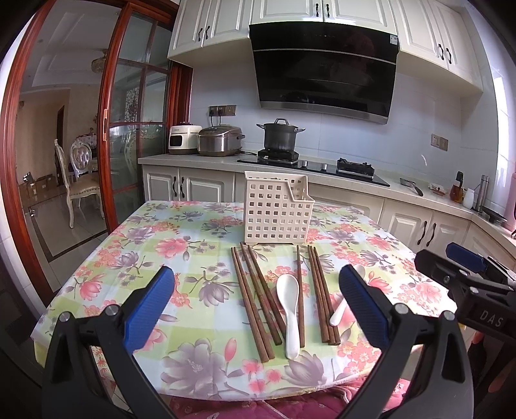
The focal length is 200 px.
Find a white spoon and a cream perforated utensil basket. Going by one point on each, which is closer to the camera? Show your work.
White spoon: pixel (287, 287), depth: about 29.3 cm
Cream perforated utensil basket: pixel (278, 205), depth: about 40.3 cm
Compare the depths: 29.3 < 40.3
Answer: white spoon
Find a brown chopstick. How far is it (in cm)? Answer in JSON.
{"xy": [262, 298], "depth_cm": 27.9}
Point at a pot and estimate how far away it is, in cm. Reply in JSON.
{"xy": [280, 136], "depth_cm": 105.8}
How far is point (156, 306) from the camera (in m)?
0.086
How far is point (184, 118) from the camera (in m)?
1.579
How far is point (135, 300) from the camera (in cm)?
7.3
